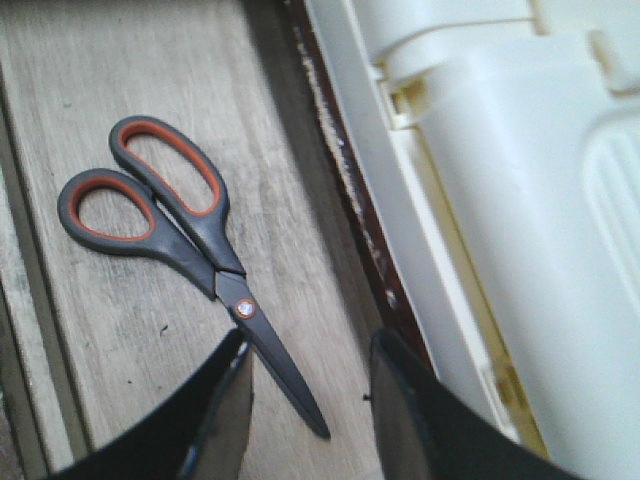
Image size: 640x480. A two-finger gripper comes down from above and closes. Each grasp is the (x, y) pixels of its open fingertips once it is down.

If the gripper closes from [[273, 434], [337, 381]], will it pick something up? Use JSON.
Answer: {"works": true}

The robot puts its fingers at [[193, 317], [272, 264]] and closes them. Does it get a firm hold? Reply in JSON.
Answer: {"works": false, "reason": "slips"}

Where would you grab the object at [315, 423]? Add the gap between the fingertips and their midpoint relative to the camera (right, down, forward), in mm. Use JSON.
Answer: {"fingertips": [[253, 389], [307, 347]], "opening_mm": 35, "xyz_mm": [-22, 72, 256]}

